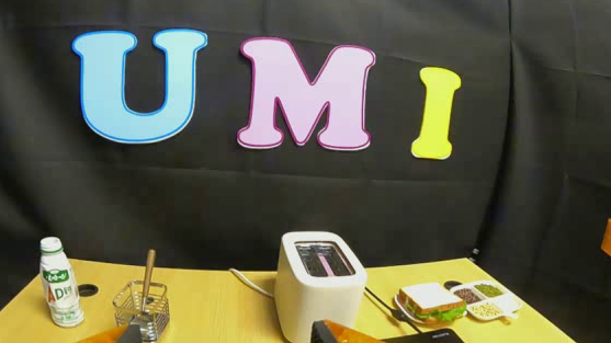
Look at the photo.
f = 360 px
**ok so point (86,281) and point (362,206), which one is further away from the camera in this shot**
point (362,206)

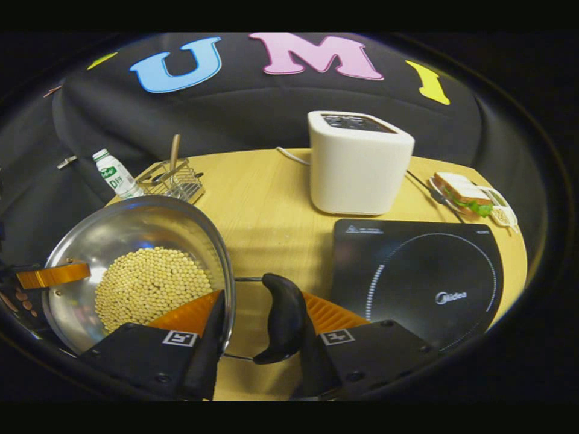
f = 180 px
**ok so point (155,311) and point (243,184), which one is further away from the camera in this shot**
point (243,184)

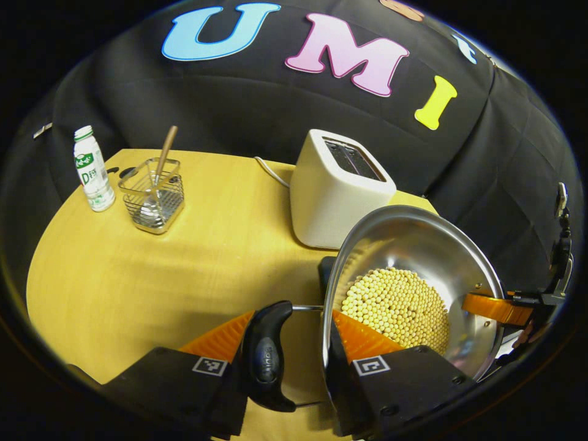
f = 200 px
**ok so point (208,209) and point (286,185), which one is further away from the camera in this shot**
point (286,185)

